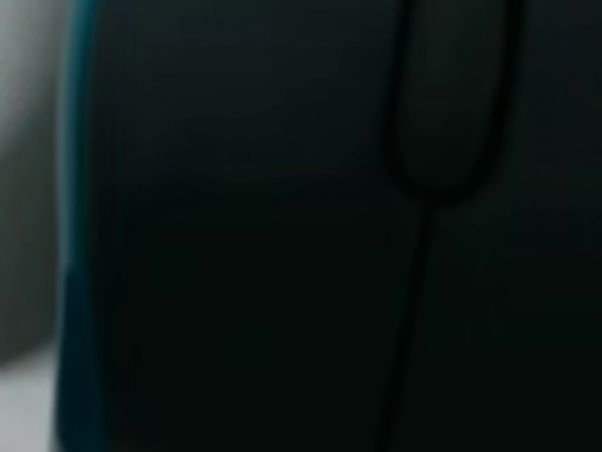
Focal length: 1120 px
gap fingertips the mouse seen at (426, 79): 4.5 centimeters.
